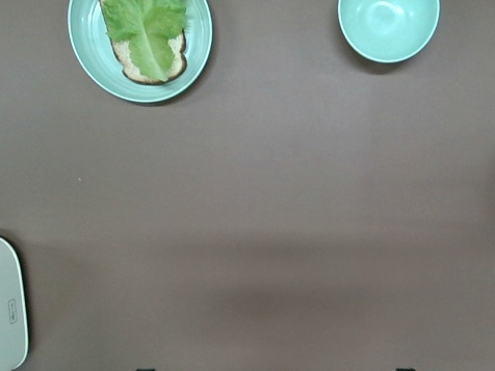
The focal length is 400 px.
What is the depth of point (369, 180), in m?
0.621
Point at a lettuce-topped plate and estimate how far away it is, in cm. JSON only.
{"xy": [87, 31], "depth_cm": 56.8}
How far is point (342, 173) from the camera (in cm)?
61.8
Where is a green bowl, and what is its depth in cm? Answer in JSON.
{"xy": [388, 8], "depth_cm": 56.7}
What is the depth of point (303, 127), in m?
0.606
